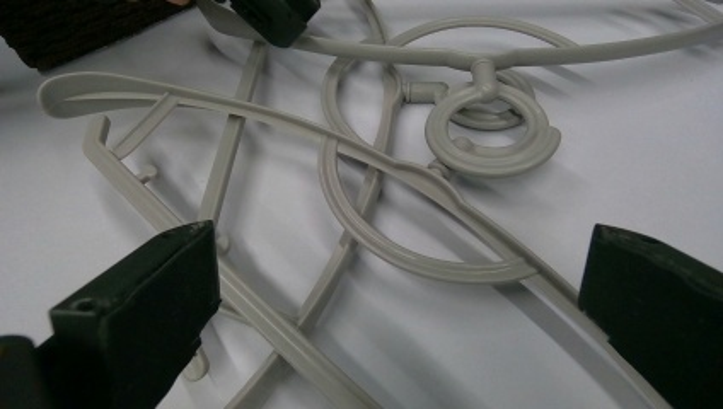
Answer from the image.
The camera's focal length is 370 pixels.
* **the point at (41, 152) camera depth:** 24.9 centimeters
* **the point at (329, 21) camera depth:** 30.9 centimeters
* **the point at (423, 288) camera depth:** 17.4 centimeters
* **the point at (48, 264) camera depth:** 19.9 centimeters
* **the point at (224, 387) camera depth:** 15.7 centimeters
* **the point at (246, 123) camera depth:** 24.8 centimeters
